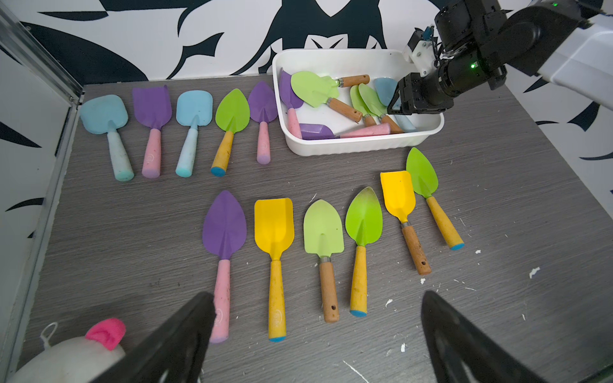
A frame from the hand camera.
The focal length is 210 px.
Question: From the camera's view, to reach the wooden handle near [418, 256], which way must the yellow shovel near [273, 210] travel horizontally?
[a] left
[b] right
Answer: [b] right

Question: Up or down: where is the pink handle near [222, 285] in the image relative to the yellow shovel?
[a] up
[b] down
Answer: [b] down

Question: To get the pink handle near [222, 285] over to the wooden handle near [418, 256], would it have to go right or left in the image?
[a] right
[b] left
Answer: [a] right

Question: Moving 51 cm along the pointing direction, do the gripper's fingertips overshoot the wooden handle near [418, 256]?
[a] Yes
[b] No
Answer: [a] Yes

